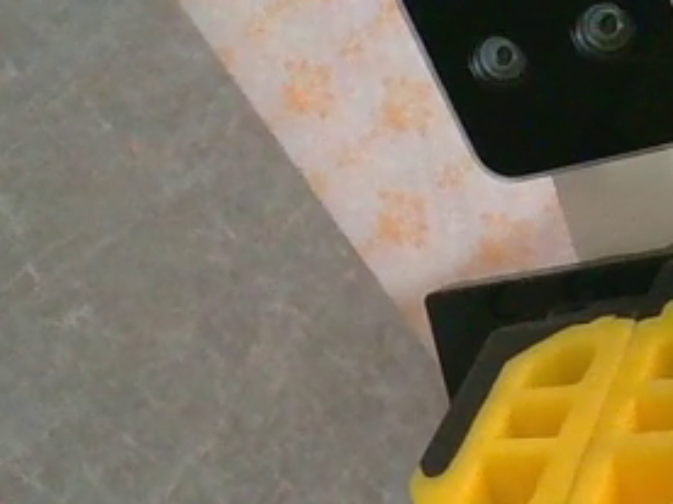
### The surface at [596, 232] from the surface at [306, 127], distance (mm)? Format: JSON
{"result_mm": 706}

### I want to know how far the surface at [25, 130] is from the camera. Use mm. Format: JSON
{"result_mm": 563}

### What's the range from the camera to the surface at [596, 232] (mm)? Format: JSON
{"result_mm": 179}

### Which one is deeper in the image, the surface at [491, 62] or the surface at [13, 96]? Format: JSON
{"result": "surface at [13, 96]"}

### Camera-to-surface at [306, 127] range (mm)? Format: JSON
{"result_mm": 874}

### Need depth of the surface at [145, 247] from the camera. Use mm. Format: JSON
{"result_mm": 576}

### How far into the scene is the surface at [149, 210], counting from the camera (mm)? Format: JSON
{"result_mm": 605}

